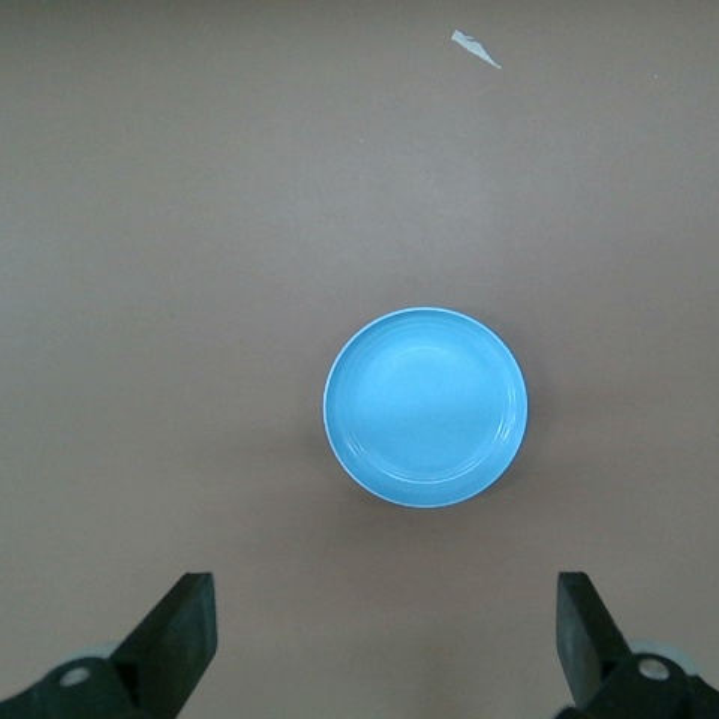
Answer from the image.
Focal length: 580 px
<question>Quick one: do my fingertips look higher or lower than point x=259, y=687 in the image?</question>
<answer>higher</answer>
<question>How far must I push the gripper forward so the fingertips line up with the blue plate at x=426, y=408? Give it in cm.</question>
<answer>about 41.8 cm</answer>
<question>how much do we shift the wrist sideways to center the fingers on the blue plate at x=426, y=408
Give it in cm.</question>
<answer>1.2 cm right</answer>
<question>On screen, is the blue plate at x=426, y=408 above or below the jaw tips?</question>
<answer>above</answer>
